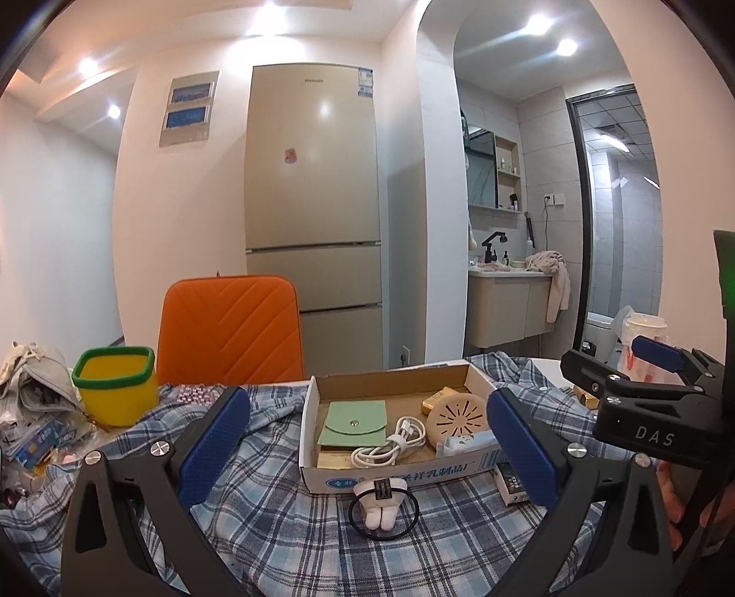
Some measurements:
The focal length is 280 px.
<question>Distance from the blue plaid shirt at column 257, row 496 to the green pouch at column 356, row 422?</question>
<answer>13.7 centimetres</answer>
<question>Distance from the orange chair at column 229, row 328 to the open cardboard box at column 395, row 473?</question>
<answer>44.3 centimetres</answer>
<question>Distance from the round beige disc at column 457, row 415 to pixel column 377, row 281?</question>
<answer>84.5 centimetres</answer>
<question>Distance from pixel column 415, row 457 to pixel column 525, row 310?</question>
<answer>152.7 centimetres</answer>
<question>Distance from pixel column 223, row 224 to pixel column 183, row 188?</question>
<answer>33.8 centimetres</answer>
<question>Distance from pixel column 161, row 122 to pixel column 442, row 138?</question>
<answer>160.0 centimetres</answer>
